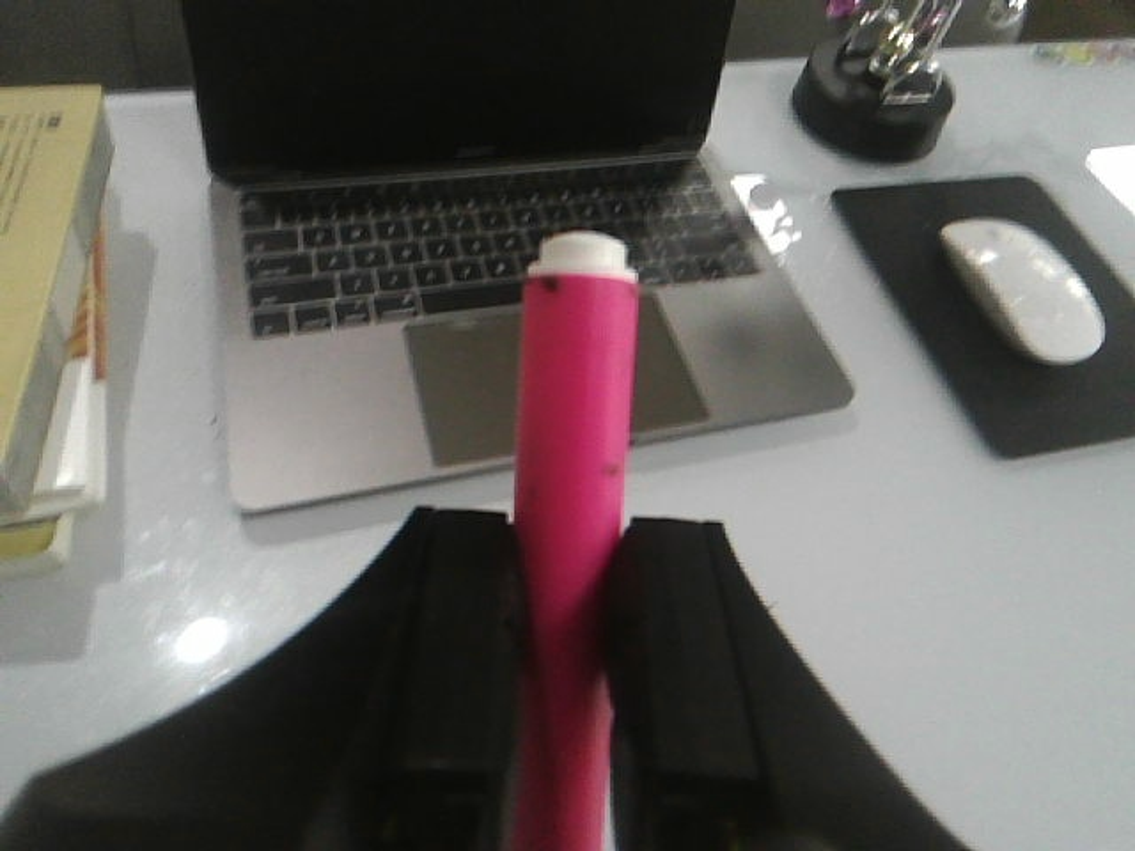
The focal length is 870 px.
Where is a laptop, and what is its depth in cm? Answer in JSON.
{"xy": [399, 146], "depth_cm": 50.2}
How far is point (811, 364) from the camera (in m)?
0.46
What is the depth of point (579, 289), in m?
0.10
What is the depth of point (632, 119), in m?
0.54
